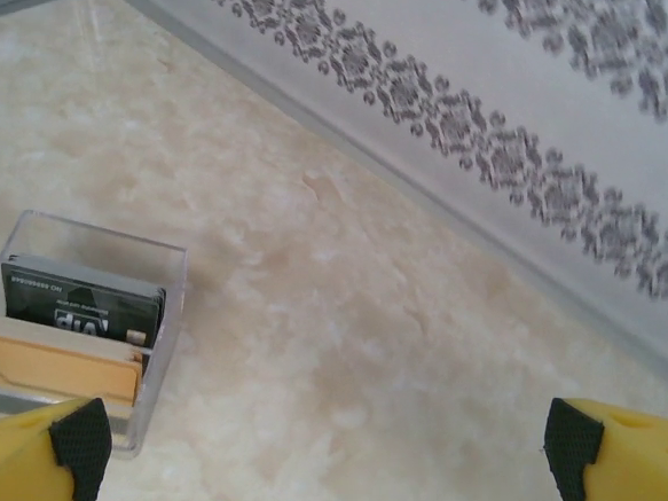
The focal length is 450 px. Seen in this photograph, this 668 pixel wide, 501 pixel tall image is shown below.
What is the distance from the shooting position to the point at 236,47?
1.685 ft

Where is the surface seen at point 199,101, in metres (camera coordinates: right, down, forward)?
(-0.137, -0.152, 0.456)

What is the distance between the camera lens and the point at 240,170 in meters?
0.421

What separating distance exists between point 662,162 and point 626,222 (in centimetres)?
6.2

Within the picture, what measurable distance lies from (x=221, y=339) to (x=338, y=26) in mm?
315

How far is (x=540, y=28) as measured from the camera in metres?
0.348

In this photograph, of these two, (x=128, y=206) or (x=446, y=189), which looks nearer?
(x=128, y=206)

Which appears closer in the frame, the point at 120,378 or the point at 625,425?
the point at 625,425

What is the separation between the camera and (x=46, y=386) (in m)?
0.246

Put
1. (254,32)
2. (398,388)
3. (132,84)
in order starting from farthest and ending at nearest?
1. (254,32)
2. (132,84)
3. (398,388)

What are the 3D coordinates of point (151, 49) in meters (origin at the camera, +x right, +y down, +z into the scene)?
(-0.197, -0.216, 0.480)

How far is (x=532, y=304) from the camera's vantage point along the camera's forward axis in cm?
42.9

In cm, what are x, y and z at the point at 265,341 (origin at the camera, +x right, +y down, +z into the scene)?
(-5.1, 6.8, 33.5)

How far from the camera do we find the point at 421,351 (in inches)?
14.47

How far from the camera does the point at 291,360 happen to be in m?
0.333

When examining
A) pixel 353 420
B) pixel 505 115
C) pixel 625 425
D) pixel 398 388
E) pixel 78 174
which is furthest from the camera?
pixel 505 115

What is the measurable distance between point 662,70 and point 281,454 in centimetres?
37.8

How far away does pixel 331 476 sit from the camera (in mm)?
296

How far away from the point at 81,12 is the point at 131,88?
0.132 meters

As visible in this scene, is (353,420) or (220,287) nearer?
(353,420)

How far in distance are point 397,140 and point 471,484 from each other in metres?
0.325

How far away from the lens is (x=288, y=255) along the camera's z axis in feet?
1.258

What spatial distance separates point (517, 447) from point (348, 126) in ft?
1.129
